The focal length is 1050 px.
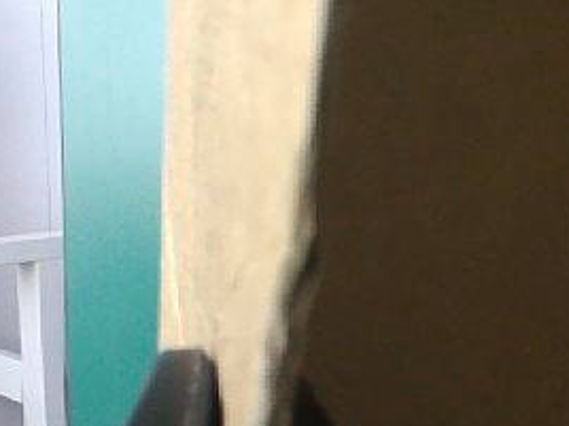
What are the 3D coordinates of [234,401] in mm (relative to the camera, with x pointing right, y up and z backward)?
(-5, -18, -102)

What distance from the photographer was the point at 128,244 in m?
0.488

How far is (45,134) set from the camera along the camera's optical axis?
2.082 metres

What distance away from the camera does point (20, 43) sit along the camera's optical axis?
2.145 meters

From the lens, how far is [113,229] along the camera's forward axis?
49.7cm

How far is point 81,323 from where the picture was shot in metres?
0.526

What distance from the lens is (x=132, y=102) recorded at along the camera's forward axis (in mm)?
478

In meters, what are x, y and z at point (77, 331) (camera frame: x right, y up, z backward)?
(-0.105, -0.060, -0.531)

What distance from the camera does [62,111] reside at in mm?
532

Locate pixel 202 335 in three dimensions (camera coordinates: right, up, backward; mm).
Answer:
(-9, -14, -119)

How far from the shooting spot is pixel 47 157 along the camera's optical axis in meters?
2.080

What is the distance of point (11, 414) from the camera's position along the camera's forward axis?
226.0cm
